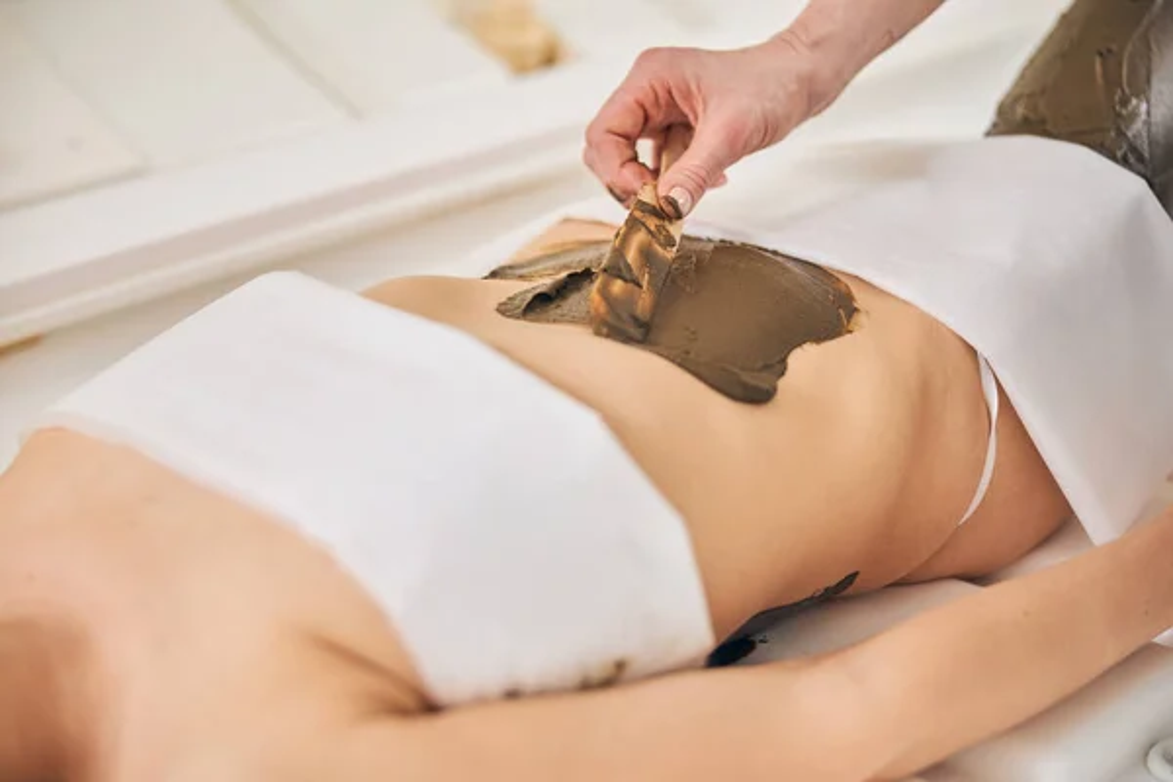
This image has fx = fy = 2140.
In camera coordinates, the wooden spatula has a depth of 1.21 m.
